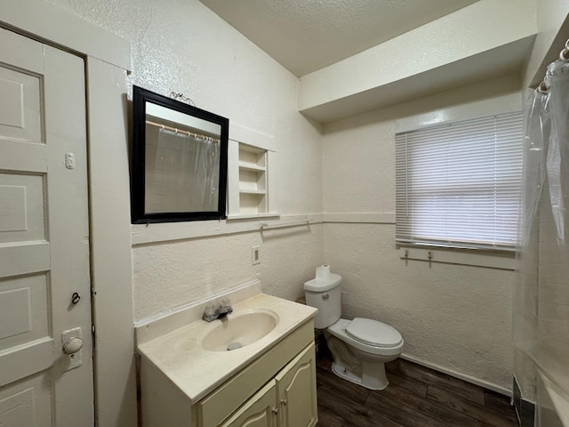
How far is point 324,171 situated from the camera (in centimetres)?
232

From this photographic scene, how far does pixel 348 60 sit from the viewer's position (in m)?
1.74

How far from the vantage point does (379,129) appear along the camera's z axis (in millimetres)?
2010

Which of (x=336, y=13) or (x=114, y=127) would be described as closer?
(x=114, y=127)

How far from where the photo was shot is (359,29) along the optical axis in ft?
4.84

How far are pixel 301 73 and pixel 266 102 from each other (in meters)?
0.56

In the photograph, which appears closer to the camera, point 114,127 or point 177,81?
point 114,127

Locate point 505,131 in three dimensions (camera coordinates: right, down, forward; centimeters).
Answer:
(152, -57, 153)

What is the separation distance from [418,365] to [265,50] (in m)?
2.79

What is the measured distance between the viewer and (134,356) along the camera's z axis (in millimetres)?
975

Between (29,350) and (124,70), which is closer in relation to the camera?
(29,350)

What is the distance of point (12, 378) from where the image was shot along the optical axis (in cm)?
71

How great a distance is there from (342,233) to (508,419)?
5.17 feet

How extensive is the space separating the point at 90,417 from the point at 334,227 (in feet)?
6.55

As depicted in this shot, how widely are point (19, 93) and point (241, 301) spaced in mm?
1326

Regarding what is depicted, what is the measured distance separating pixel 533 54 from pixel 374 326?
197 centimetres

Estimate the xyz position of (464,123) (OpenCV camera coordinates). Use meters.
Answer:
(1.35, -0.67, 1.66)

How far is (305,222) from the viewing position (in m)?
2.03

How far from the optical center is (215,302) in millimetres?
1290

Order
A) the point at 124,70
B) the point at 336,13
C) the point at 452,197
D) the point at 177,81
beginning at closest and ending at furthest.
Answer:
the point at 124,70
the point at 177,81
the point at 336,13
the point at 452,197

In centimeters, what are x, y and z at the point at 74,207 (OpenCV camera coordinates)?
(-79, -2, 83)

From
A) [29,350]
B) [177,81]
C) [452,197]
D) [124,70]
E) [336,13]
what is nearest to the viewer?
[29,350]

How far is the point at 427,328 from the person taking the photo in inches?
71.4
